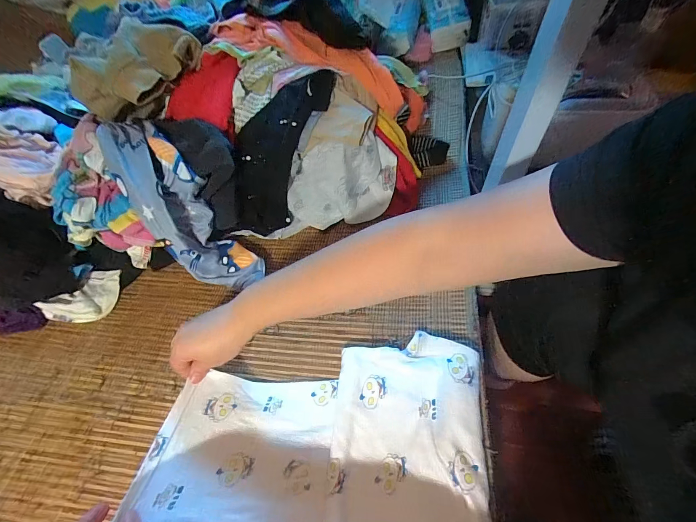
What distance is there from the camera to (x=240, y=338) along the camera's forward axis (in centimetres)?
33.9

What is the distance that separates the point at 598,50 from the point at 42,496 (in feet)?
2.270

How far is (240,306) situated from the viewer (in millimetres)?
334

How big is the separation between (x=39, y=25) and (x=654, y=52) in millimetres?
1497

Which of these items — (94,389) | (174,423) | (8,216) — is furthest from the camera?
(8,216)

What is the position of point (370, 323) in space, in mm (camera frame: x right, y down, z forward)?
(31, 85, 436)

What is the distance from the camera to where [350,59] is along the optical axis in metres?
0.467

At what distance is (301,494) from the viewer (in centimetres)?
33.1

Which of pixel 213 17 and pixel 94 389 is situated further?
pixel 213 17

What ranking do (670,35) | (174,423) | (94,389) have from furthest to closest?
(94,389), (174,423), (670,35)

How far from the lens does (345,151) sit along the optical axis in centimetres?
46.3

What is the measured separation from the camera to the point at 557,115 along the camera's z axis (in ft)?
0.978

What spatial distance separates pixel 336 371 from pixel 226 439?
14.3 cm

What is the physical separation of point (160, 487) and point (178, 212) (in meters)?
0.338

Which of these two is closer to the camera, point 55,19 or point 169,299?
point 169,299

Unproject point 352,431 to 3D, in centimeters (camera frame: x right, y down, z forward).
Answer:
(0.5, 19.1, 35.8)

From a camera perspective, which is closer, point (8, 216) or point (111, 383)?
point (111, 383)

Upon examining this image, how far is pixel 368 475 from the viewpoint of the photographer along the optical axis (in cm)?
33.4

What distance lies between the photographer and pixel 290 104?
18.01 inches

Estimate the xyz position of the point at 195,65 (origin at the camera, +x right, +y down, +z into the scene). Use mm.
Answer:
(-229, -293, 479)

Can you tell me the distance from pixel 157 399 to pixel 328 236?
325mm

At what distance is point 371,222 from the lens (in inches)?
20.75

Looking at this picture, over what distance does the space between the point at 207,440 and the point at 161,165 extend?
36.0 cm
